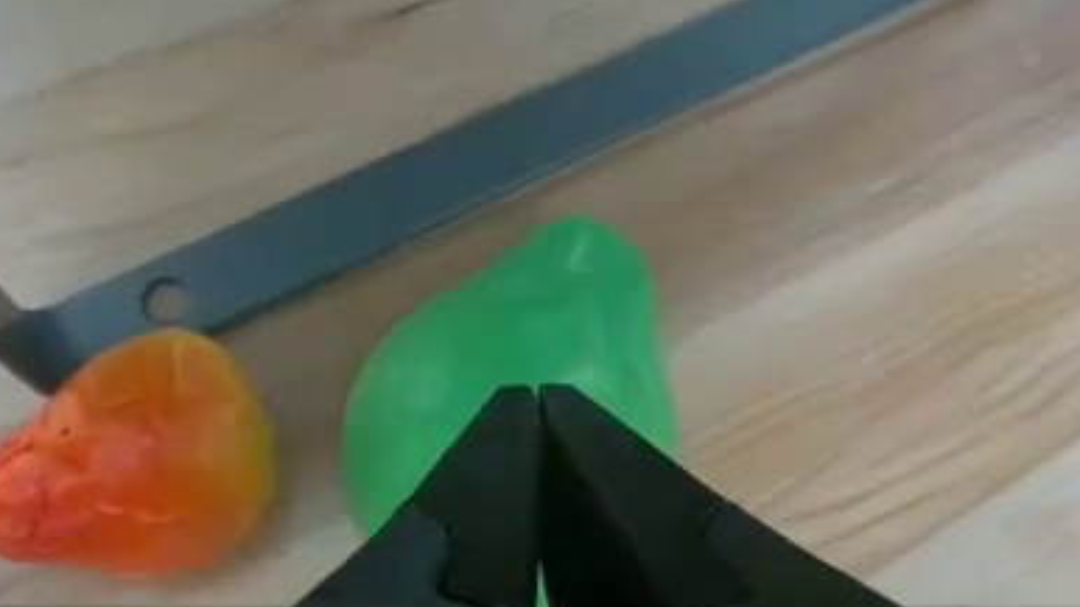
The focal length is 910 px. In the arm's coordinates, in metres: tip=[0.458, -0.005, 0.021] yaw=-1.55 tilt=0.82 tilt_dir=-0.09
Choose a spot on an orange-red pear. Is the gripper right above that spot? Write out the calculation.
Orange-red pear: pixel (124, 460)
Going straight down, the gripper lands at: (512, 476)
Error right in the image ≈ -0.049 m
Error up in the image ≈ -0.005 m
Image right, in the arm's axes = (cos(yaw), sin(yaw)) = (cos(-1.55), sin(-1.55)) = (0.021, -1.000)
Image up, in the arm's axes = (-sin(yaw), cos(yaw)) = (1.000, 0.021)
Move = error right × image right + error up × image up = -0.049 × (0.021, -1.000) + (-0.005) × (1.000, 0.021) = (-0.006, 0.049) m
Goal = tip + move = (0.458, -0.005) + (-0.006, 0.049) = (0.452, 0.044) m
Distance to move = √((-0.006)² + 0.049²) = 0.049 m
Lined up (within 0.02 m)? 0.049 ≥ 0.02, so no
